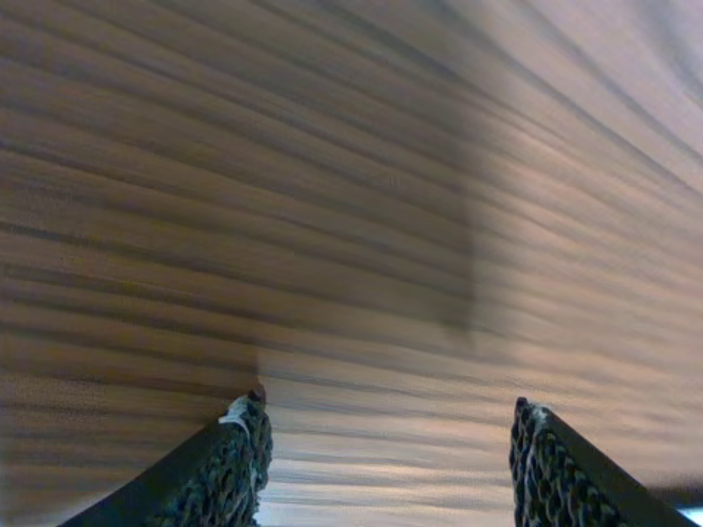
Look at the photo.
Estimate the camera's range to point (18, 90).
7.9 centimetres.
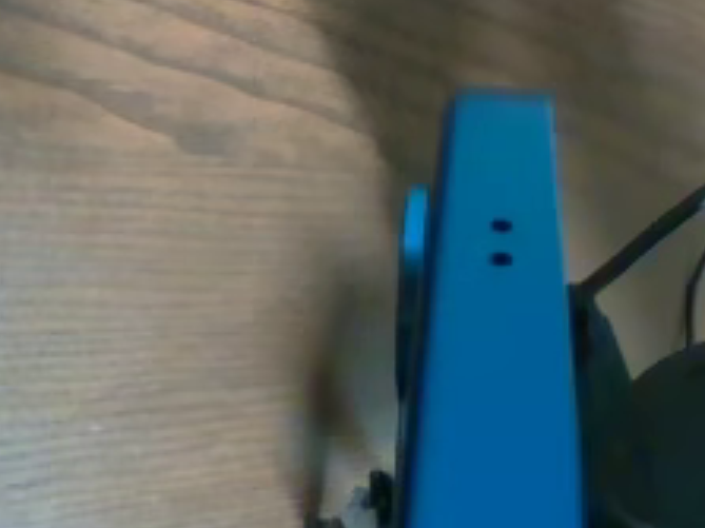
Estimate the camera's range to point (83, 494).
31.7 centimetres.
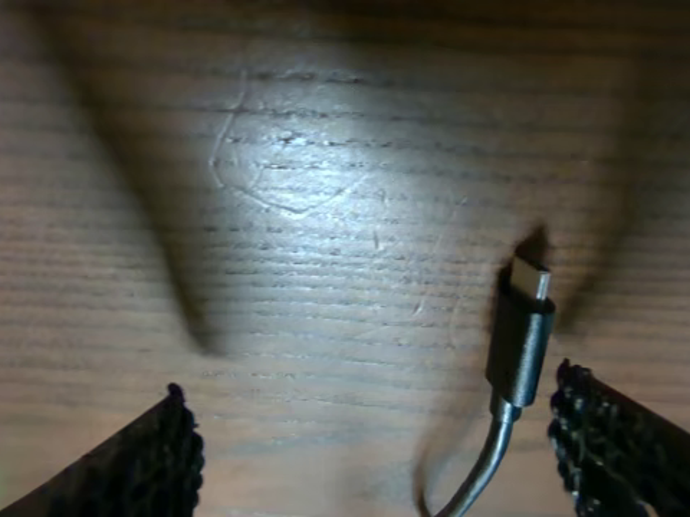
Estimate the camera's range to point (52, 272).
8.8 centimetres.
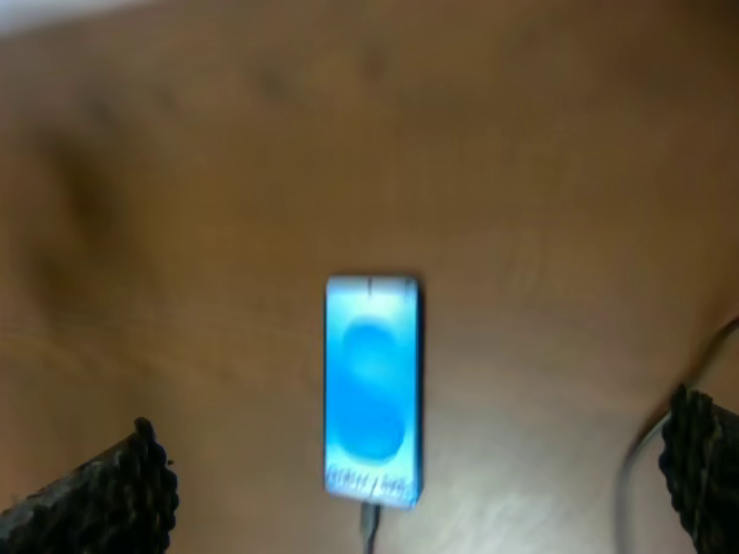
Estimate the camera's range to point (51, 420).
51.6 centimetres.
